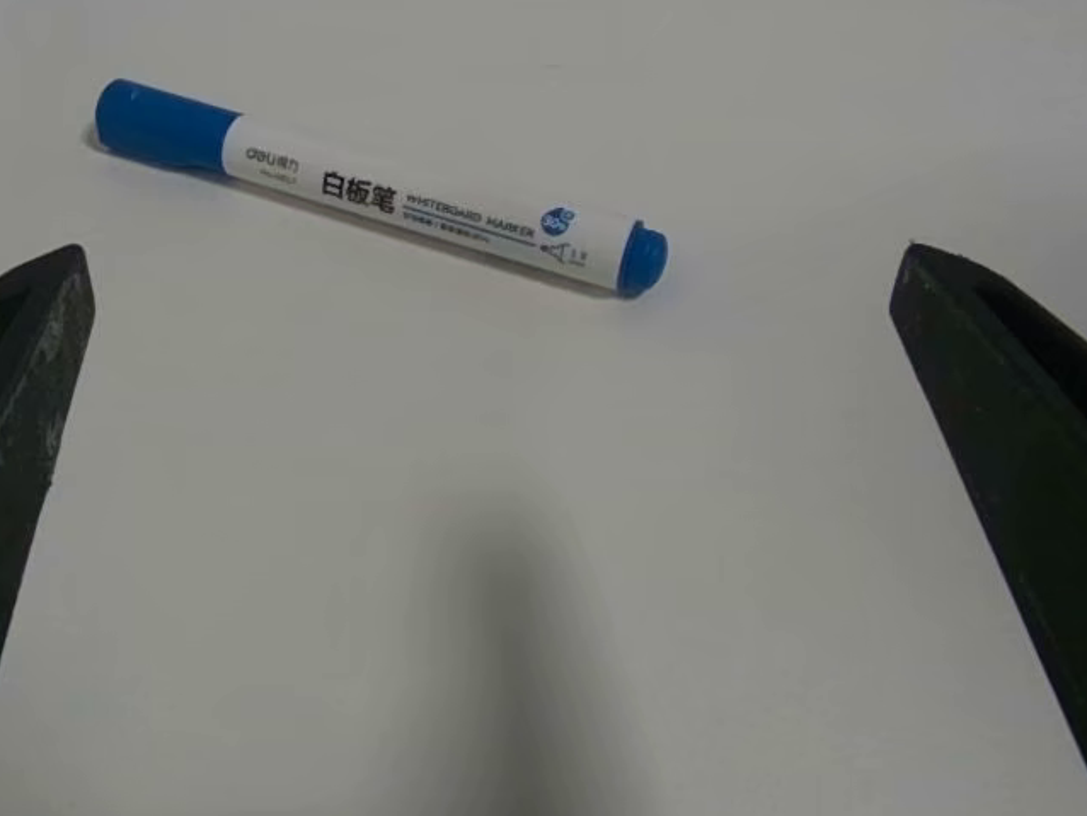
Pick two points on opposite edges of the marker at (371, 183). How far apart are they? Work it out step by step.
Real size ≈ 14.3 cm
Edge pixels: (98, 107), (664, 266)
Size in pixels = √((664 - 98)² + (266 - 107)²) = 588 px
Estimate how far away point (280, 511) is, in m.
0.207
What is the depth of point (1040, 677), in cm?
18.0
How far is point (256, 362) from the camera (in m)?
0.233
